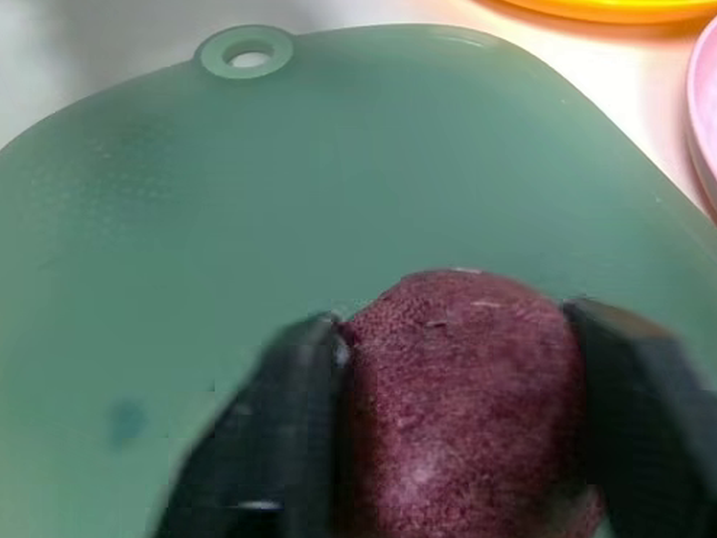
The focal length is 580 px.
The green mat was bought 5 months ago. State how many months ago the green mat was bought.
5 months ago
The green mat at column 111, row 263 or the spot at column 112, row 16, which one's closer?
green mat at column 111, row 263
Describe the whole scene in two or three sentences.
A dark gripper holds a rounded, fuzzy maroon object over a smooth green mat with a ring-shaped hanging hole at its edge. The mat lies on a pale surface. Parts of an orange item and a pink item show at the upper right.
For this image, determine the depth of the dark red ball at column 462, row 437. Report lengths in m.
0.079
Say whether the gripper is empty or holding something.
The gripper is holding something.
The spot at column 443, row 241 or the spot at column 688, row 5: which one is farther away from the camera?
spot at column 688, row 5
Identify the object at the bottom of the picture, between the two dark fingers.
It is a rounded, dark red object with a fuzzy-looking surface.
